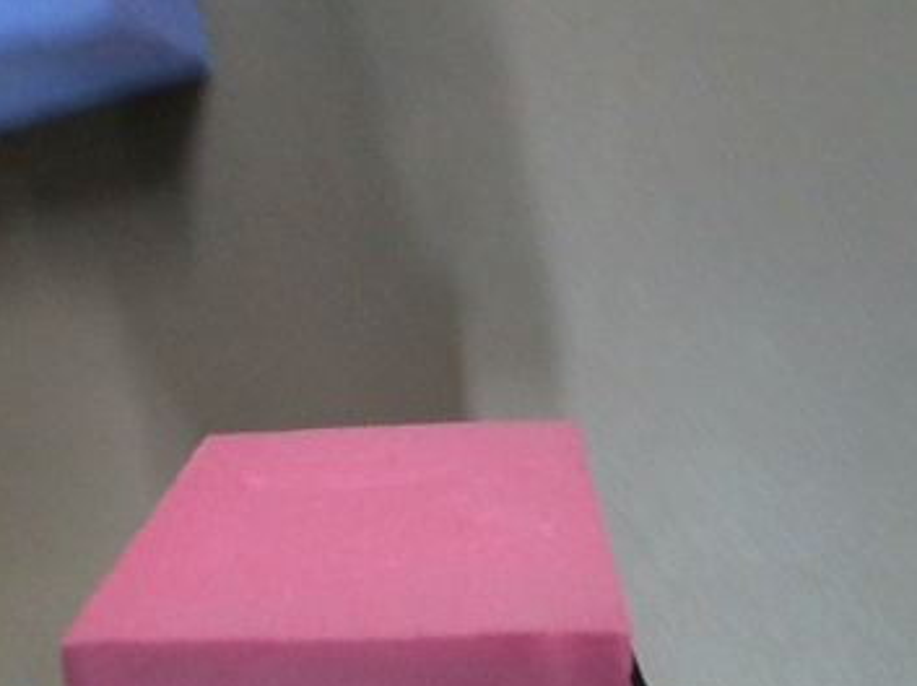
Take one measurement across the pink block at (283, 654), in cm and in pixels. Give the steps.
Real size ≈ 5.7 cm
Opposite edges: (66, 654), (629, 654)
Size in pixels = 629 - 66 = 563 px
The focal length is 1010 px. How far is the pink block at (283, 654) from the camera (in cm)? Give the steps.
Distance from the camera = focal length · real size / size in pixels = 1010 · 5.7 / 563 = 10.2 cm
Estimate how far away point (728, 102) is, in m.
0.222
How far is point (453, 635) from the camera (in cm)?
9.9
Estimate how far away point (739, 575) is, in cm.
22.6
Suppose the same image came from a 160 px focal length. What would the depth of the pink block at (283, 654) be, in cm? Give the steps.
Distance from the camera = focal length · real size / size in pixels = 160 · 5.7 / 563 = 1.6 cm
